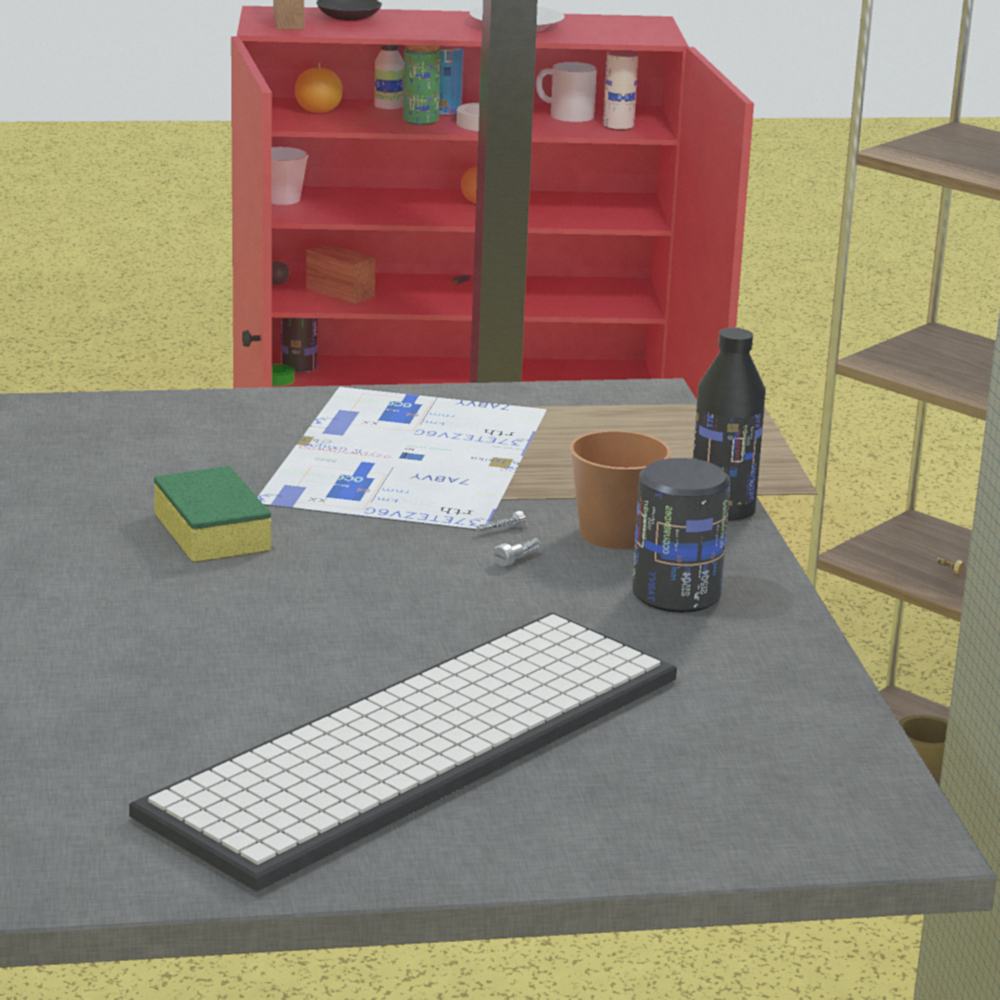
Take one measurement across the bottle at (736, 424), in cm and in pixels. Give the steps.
True size: about 5.9 cm
Edges: (695, 421), (762, 426)
Size in the image = sqrt((762 - 695)^2 + (426 - 421)^2) = 67 px
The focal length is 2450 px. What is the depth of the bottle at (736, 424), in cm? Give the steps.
Depth = focal length * true size / size in the image = 2450 * 5.9 / 67 = 215.7 cm
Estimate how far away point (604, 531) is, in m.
2.110
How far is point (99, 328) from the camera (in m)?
5.131
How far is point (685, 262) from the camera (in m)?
4.177
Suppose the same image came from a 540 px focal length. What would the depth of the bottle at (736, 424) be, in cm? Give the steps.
Depth = focal length * true size / size in the image = 540 * 5.9 / 67 = 47.6 cm
